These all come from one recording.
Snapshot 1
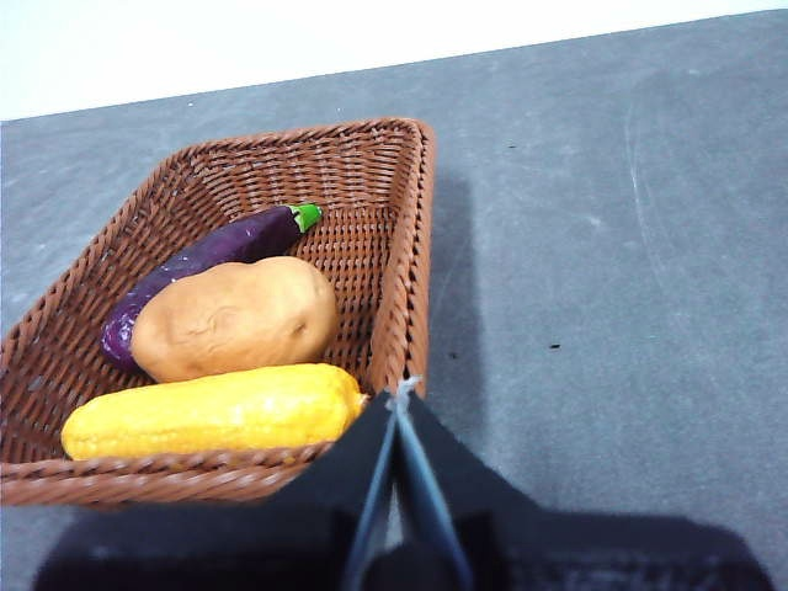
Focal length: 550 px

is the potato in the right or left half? left
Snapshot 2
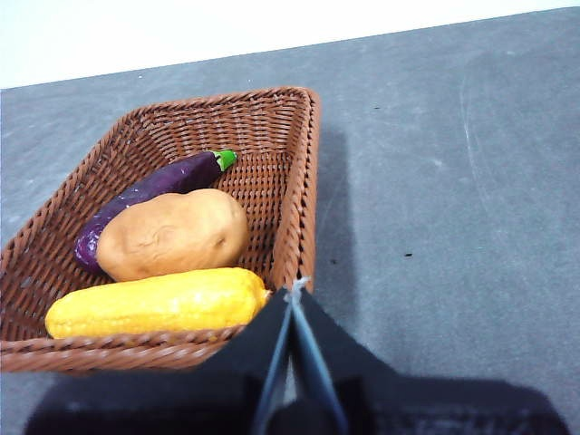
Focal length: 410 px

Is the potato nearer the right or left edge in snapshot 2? left
